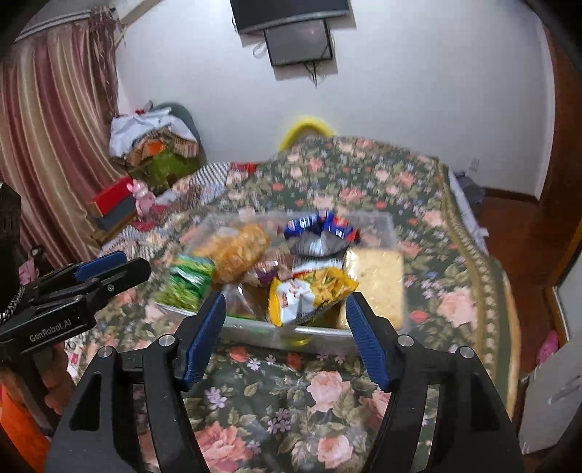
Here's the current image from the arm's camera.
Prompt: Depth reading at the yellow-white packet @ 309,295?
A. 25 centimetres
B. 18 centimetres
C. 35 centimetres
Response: B

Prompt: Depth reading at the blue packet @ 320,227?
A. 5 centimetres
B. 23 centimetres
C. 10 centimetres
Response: B

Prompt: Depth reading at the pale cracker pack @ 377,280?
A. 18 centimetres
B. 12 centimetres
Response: A

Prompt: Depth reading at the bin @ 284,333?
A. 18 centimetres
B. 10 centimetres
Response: A

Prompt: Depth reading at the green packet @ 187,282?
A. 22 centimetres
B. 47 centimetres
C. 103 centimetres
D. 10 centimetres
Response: A

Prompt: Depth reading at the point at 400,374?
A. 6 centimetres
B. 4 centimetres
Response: A

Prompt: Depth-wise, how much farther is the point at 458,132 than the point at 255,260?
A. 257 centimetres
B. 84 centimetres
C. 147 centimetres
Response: B

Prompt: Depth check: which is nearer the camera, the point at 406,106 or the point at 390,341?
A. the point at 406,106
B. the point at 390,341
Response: B

